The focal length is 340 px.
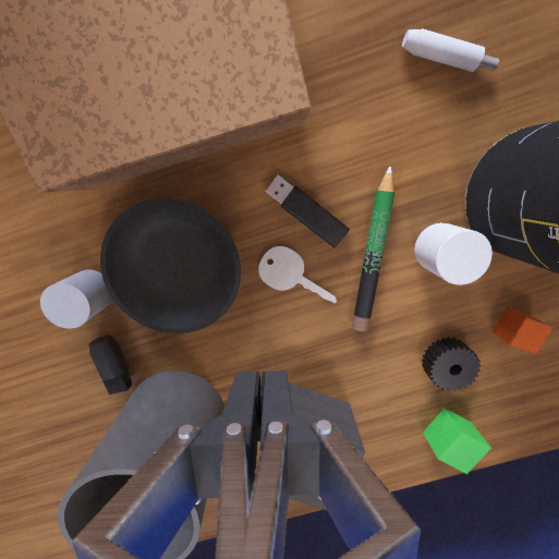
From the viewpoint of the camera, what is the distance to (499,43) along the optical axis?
7.26 inches

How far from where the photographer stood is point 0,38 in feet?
0.461

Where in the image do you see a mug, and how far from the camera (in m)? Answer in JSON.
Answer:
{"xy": [134, 446], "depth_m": 0.172}

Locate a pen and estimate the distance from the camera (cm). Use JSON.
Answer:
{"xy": [374, 253], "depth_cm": 20.6}

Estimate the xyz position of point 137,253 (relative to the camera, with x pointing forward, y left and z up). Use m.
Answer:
(0.212, 0.086, 0.016)

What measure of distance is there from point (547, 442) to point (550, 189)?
0.222m

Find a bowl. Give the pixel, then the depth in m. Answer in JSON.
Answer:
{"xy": [170, 265], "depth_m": 0.214}

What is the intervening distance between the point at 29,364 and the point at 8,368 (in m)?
0.016

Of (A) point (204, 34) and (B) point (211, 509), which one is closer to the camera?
(A) point (204, 34)

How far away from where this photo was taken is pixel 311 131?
0.645ft

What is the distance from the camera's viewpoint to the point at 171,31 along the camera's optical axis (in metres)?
0.140

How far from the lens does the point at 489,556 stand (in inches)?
18.62

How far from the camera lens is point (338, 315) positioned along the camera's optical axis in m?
0.228

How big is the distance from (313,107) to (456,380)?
0.633 feet

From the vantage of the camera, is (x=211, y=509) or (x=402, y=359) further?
(x=211, y=509)

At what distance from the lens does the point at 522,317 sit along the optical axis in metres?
0.211

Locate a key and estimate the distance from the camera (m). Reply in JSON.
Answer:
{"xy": [288, 271], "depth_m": 0.216}

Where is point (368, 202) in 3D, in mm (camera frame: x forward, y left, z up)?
(208, -54, 47)

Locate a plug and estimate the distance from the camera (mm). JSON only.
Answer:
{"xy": [307, 211], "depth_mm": 200}

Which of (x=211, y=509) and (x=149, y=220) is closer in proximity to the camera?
(x=149, y=220)

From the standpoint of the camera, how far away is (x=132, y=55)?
0.142 metres

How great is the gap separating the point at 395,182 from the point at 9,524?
1.286 feet

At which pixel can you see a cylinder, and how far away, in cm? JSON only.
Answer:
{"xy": [75, 299], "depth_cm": 19.4}
